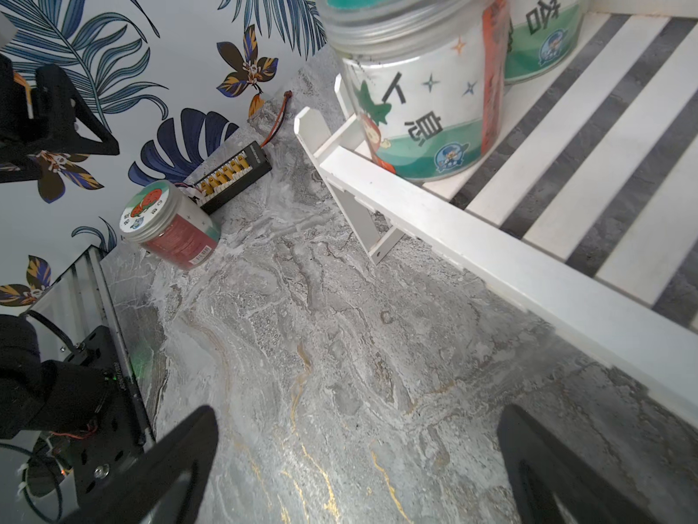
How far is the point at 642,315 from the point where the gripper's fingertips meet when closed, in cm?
10.4

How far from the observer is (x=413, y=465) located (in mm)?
225

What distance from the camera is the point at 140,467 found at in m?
0.07

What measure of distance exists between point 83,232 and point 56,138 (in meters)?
0.37

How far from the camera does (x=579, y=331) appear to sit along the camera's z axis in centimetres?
10.4

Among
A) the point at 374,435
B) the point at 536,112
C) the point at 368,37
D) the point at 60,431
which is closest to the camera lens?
the point at 368,37

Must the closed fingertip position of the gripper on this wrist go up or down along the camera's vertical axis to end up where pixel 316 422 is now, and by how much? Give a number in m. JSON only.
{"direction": "down", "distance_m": 0.084}

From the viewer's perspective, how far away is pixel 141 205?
0.38 meters

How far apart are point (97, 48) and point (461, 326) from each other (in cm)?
61.0

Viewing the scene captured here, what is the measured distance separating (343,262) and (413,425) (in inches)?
6.57

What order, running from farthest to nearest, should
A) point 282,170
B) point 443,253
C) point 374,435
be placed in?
point 282,170, point 374,435, point 443,253

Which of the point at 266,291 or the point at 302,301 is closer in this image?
the point at 302,301

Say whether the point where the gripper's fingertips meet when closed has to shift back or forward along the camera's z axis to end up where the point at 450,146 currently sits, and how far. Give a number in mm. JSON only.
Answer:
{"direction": "forward", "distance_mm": 51}

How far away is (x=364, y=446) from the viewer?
242 millimetres

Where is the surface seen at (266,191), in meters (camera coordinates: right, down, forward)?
(-0.122, -0.099, 0.442)

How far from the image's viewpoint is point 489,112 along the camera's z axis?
14.2 centimetres

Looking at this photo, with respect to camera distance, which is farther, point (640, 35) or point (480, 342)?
point (480, 342)

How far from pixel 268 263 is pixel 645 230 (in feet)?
1.12

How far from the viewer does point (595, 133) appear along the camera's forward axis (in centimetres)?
14.9

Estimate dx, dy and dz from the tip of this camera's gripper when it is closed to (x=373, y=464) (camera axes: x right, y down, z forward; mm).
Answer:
(15, 101, 139)

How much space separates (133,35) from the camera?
45.7cm

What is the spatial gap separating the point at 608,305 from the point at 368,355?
19.9cm

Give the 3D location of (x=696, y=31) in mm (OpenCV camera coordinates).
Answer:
(193, -118, 151)

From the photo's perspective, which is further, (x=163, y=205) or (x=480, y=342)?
(x=163, y=205)

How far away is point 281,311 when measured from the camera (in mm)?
333

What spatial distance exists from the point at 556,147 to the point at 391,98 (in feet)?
0.31

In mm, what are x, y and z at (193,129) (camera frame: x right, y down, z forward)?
(-293, -234, 566)
